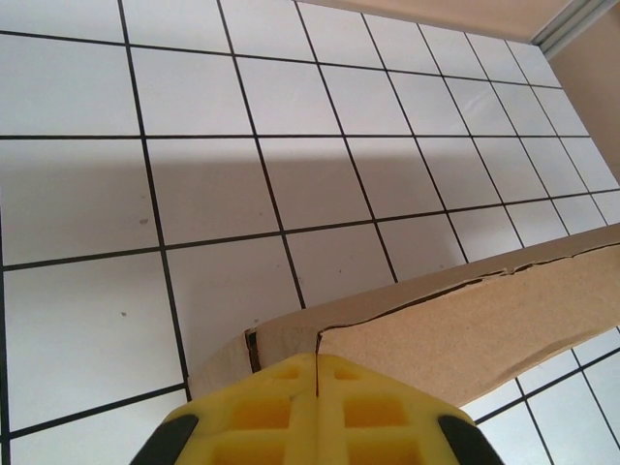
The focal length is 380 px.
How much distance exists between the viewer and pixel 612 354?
440 millimetres

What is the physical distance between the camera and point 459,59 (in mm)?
565

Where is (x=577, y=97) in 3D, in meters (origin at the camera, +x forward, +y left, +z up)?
(0.701, -0.498, 0.254)

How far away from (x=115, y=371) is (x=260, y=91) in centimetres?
28.3

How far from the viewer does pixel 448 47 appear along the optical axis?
1.852 feet

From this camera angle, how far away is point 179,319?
274 mm

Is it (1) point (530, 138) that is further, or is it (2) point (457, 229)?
(1) point (530, 138)

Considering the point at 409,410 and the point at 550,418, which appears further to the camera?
the point at 550,418

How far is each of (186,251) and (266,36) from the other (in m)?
0.270

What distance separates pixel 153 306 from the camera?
0.270m

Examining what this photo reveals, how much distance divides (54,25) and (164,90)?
102mm

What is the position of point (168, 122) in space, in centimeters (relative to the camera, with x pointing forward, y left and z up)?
(33.2, 12.2, 9.8)

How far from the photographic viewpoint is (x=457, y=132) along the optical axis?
1.613 feet

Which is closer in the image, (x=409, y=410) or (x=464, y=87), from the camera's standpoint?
(x=409, y=410)

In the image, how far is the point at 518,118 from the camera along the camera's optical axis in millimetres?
566

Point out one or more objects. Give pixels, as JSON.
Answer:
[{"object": "dark slit", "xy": [407, 305]}]

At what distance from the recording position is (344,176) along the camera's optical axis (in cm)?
38.7

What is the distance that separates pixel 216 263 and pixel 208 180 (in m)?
0.074
